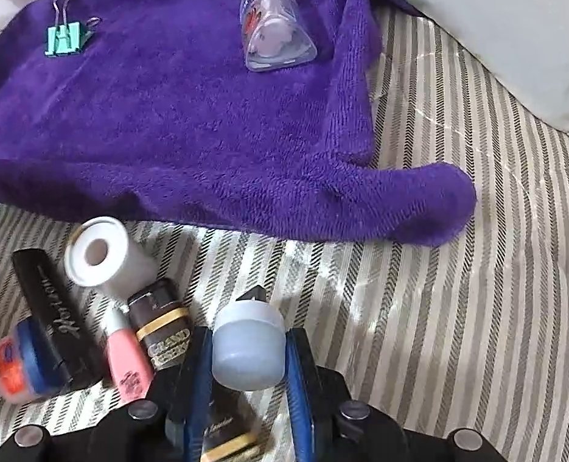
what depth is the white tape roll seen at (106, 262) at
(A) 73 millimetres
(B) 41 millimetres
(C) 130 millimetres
(C) 130 millimetres
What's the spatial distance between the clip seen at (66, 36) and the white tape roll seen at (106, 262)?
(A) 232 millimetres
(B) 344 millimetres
(A) 232 millimetres
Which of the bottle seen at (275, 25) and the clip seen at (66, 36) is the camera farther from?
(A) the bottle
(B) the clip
(B) the clip
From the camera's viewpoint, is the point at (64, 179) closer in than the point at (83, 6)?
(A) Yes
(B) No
(A) Yes
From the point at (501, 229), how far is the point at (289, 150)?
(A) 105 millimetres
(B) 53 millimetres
(A) 105 millimetres
